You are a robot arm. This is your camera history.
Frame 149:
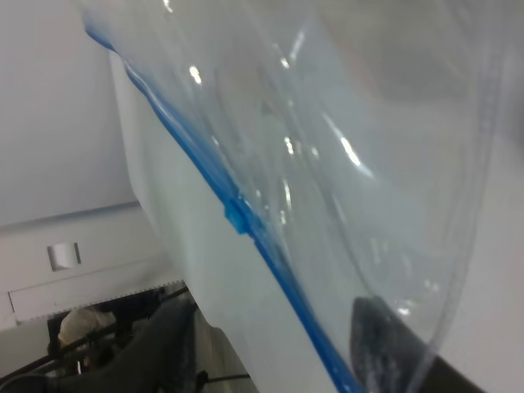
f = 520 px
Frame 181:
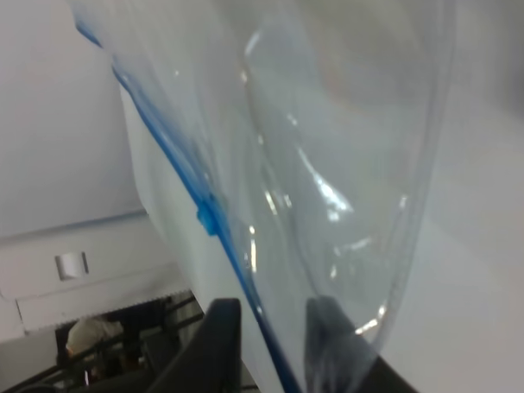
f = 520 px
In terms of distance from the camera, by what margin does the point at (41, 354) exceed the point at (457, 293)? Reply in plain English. The point at (41, 354) is more remote from the camera than the point at (457, 293) by 381.5 centimeters.
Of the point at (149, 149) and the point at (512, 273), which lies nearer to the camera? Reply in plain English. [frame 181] Depth-wise, of the point at (149, 149) and the point at (512, 273), the nearer is the point at (512, 273).
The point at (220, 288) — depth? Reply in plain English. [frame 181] The point at (220, 288) is at a depth of 42.4 centimeters.
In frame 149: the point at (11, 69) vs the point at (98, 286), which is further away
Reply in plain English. As for the point at (11, 69) and the point at (98, 286), the farther away is the point at (98, 286).
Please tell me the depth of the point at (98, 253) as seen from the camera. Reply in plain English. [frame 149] Measured from the camera, the point at (98, 253) is 132.9 centimeters away.
